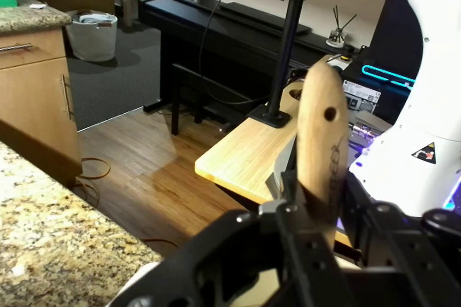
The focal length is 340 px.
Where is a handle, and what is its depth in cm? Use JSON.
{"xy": [322, 137], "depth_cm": 14.3}
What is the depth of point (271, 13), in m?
2.024
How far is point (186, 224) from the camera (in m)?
1.658
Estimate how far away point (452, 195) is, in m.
0.567
